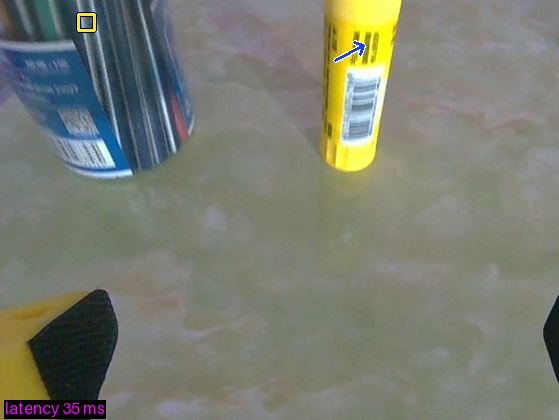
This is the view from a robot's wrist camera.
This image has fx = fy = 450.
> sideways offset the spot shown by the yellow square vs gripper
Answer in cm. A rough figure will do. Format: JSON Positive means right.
{"right_cm": -8}
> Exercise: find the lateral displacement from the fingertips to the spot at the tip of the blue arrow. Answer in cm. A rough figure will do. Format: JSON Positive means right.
{"right_cm": 1}
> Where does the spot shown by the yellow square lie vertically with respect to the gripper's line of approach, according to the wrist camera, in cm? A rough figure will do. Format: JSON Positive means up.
{"up_cm": 4}
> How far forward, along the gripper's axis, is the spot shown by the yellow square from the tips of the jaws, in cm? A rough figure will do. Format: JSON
{"value_cm": 8}
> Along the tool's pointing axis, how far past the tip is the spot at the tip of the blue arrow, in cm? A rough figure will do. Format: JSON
{"value_cm": 9}
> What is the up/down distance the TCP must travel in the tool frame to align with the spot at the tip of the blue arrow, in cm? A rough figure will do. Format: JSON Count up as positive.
{"up_cm": 3}
